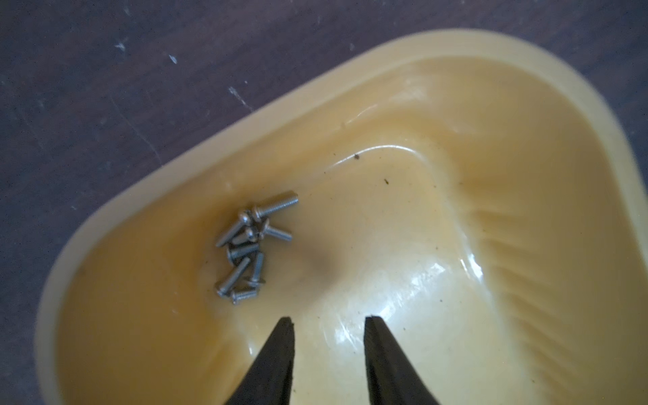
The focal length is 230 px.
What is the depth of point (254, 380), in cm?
6.2
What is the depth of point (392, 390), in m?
0.062
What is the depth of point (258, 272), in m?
0.122
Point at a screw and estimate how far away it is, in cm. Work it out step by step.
Pixel: (223, 287)
Edge pixels: (217, 294), (249, 263)
Size in pixels = √((249 - 217)² + (294 - 263)²) = 45 px
Physical size ≈ 2.4 cm
Distance from the camera = focal length · physical size / size in pixels = 230 · 2.4 / 45 = 12.3 cm
